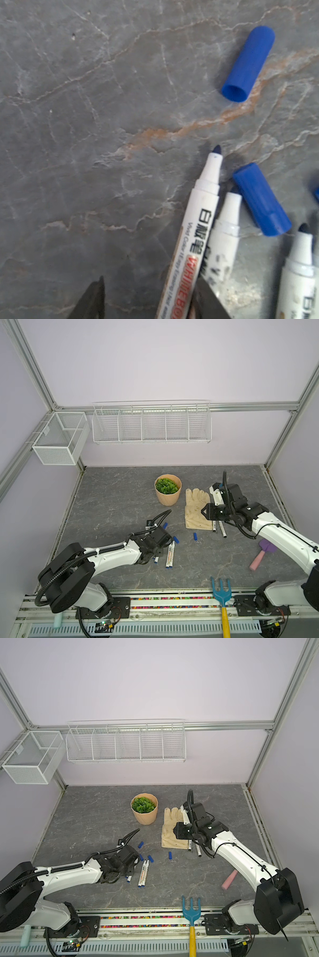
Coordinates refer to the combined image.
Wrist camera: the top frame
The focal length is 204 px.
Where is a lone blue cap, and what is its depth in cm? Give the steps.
Location: (248, 64)
Edges: (237, 58), (261, 69)
Apparent size = sqrt((261 - 237)^2 + (69 - 58)^2) = 26 px
True size ≈ 1.3 cm
Depth = focal length * true size / apparent size = 204 * 1.3 / 26 = 10.2 cm
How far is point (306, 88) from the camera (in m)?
0.12
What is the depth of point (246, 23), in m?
0.12
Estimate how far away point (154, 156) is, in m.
0.11
